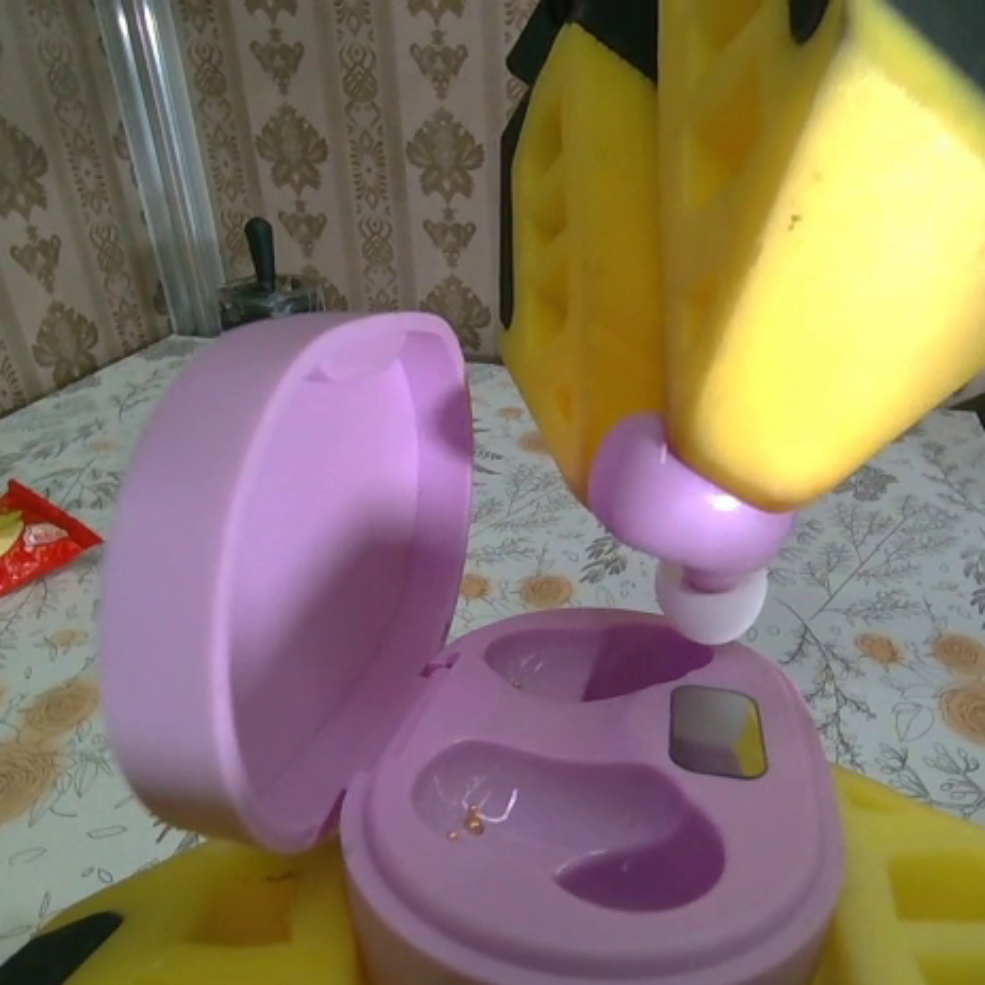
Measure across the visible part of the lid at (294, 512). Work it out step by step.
Real size ~ 3.6 cm
Edge pixels: (223, 834), (338, 315)
Apparent size = sqrt((338 - 223)**2 + (834 - 315)**2) = 532 px
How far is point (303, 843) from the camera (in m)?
0.060
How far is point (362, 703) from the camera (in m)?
0.081
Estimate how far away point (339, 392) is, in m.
0.075
